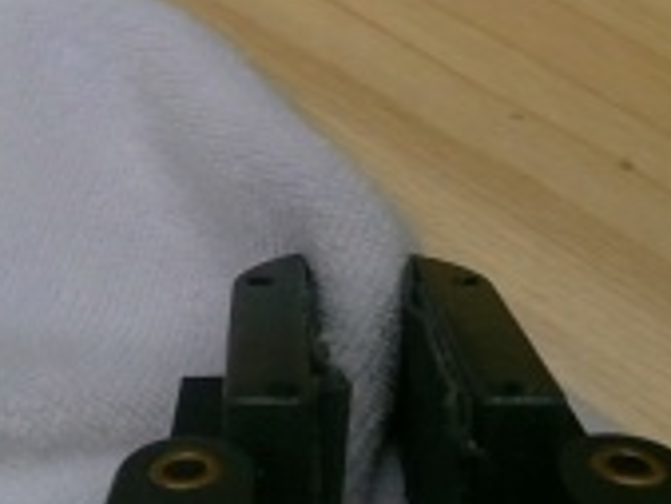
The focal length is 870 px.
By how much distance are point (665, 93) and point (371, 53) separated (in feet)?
0.156

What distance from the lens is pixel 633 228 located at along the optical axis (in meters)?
0.131

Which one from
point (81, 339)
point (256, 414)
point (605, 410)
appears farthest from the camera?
point (605, 410)

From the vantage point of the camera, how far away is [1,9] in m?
0.114

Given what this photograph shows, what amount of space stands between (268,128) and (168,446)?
0.048 meters

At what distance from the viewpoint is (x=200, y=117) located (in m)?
0.107

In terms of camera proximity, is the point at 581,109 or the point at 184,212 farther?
the point at 581,109

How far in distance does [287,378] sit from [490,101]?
0.076 metres

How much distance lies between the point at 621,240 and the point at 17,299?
85 millimetres

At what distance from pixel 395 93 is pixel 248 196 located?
41 millimetres

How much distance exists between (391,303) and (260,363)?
2.5 cm

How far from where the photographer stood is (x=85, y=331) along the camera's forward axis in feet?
0.310

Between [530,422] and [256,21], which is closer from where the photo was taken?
[530,422]

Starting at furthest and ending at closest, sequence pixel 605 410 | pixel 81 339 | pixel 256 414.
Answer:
1. pixel 605 410
2. pixel 81 339
3. pixel 256 414

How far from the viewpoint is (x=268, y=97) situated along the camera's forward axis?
0.363ft

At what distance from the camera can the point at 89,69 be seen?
0.361 ft

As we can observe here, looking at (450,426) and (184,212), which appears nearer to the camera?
(450,426)

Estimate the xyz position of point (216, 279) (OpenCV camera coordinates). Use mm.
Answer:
(-14, 3, 99)

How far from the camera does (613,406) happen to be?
12.0 cm

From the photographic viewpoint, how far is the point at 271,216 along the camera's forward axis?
0.102m

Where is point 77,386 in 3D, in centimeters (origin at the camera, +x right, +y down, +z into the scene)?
(-2.8, 1.5, 9.2)

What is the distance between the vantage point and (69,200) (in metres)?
0.102

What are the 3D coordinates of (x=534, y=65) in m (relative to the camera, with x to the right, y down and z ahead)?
(0.031, -0.030, 0.139)
